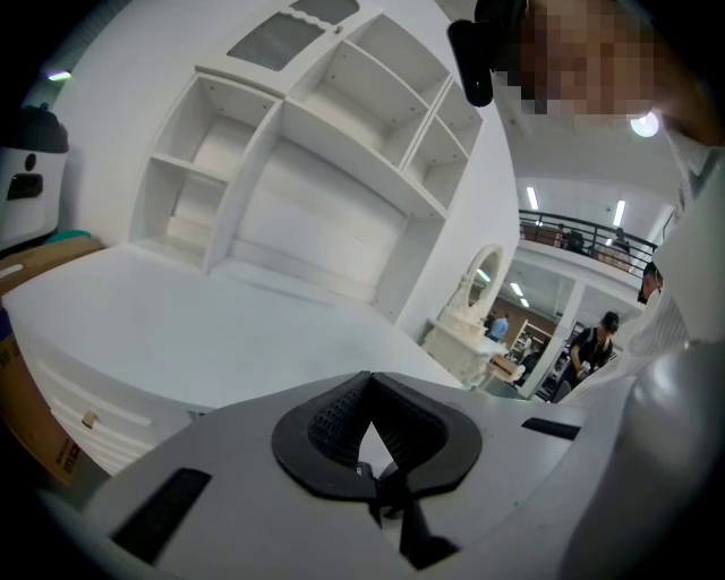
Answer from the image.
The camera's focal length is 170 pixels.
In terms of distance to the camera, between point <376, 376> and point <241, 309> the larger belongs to point <241, 309>.
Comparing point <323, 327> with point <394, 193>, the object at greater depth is point <394, 193>.
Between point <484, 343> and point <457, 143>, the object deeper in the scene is point <484, 343>.
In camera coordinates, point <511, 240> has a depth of 163.9 centimeters.
